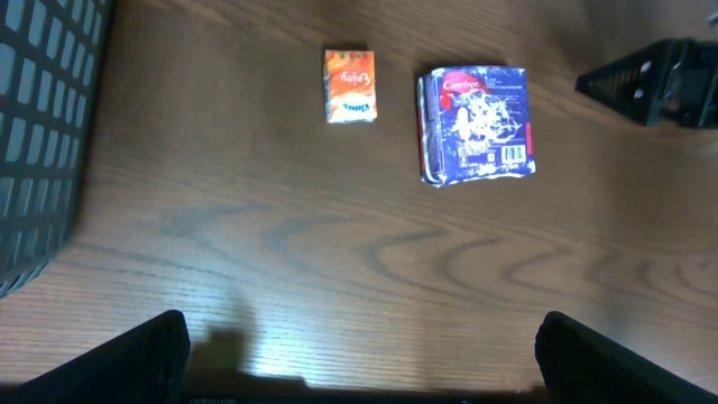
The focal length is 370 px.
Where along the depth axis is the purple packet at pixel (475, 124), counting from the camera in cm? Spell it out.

Forty centimetres.

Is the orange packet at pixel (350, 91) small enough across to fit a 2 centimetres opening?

Nope.

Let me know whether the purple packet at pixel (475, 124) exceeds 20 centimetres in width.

Nope.

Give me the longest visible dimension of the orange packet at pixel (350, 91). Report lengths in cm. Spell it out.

Eight centimetres.

